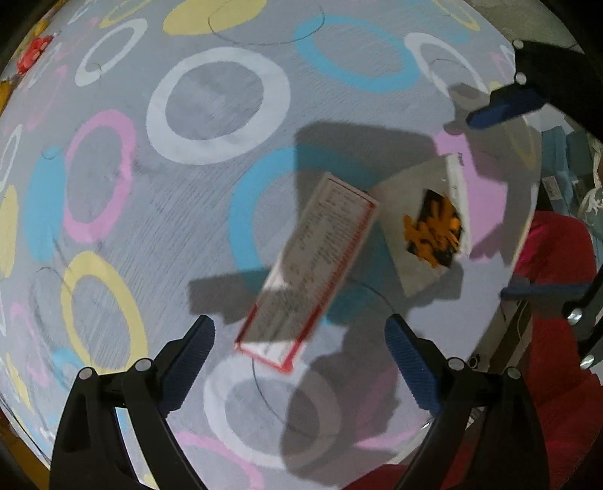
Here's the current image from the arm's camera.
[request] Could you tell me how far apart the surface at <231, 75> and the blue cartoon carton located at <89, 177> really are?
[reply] I can't find the blue cartoon carton in this picture.
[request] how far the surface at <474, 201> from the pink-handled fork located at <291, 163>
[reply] I can't see the pink-handled fork here.
